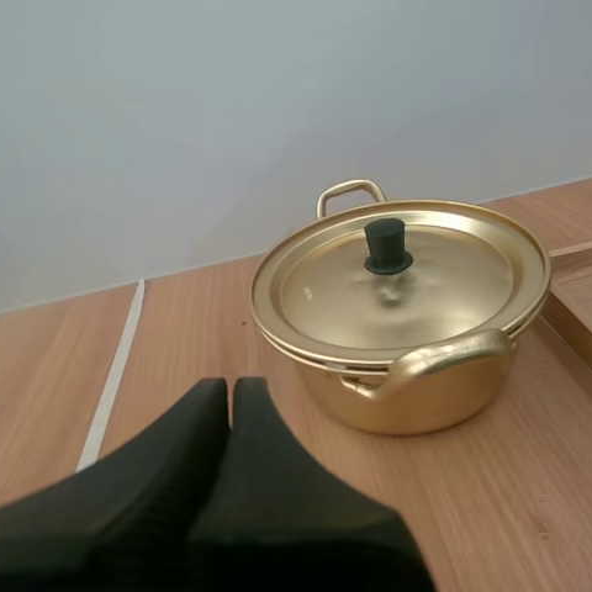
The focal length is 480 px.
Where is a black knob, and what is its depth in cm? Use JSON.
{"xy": [385, 233], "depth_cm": 26.3}
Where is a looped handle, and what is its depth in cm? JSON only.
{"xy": [360, 184], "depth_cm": 36.1}
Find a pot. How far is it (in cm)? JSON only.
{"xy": [398, 305], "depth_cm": 25.1}
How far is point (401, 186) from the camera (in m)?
0.47
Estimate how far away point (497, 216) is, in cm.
30.3
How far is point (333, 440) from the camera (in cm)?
28.0
